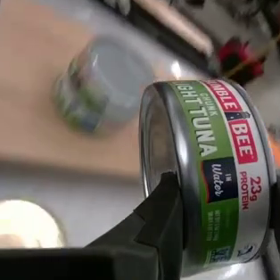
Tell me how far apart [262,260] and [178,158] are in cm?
51.2

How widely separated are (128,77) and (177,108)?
20.6 cm

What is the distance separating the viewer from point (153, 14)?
622 mm

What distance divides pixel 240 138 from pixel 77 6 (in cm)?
45.5

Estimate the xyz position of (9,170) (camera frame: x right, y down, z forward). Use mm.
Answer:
(-118, 29, 297)

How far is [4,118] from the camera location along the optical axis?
271mm

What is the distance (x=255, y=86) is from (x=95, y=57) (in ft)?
12.162

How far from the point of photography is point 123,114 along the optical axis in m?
0.291

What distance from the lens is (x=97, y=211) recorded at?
0.335 meters

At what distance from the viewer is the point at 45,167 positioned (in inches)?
12.63

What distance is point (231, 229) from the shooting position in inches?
3.64

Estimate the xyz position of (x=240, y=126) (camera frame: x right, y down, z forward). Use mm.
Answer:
(35, -5, 95)

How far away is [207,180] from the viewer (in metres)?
0.090

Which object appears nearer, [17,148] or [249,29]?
[17,148]

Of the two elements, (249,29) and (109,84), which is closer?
(109,84)

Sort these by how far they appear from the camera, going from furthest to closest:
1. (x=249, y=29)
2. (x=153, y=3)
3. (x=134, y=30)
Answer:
(x=249, y=29) > (x=153, y=3) > (x=134, y=30)

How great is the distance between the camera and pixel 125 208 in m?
0.361
